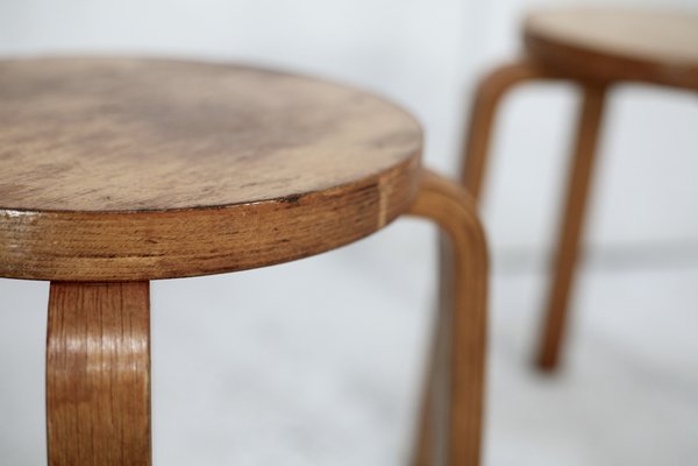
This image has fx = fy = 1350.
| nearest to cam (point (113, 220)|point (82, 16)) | point (113, 220) |
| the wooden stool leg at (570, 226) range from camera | 179.4cm |
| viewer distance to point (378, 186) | 110.1cm |
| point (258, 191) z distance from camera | 105.6cm |
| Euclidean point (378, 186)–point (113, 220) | 22.3cm |
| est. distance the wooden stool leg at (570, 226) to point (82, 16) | 73.8cm |
